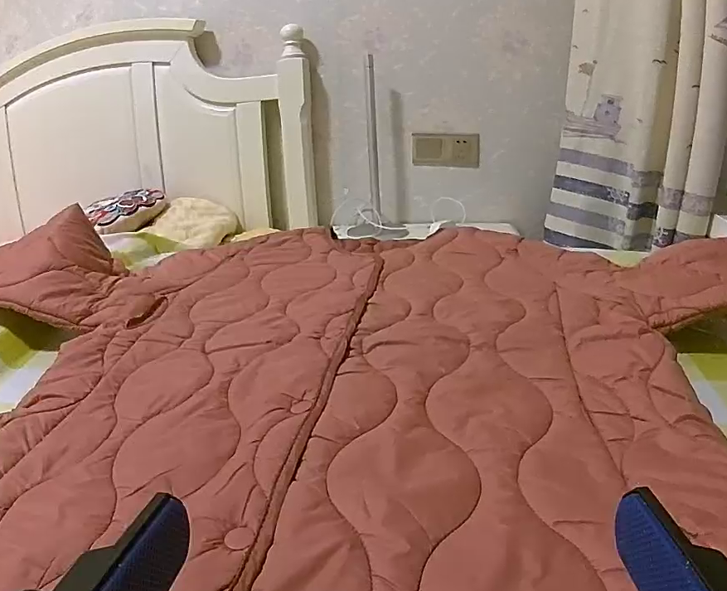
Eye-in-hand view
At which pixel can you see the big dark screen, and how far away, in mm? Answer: not in this picture
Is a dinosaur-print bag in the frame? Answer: no
Where in the image can you see a rust-red quilted jacket? Answer: [418, 404]
Range to the point at [679, 385], in mm? Answer: 280
I need to know: is the point at [555, 149] nearer the camera than the curtain is? Answer: no
I'm trying to figure out if the point at [25, 38] or the point at [725, 205] is closer to the camera. Which? Answer: point at [725, 205]
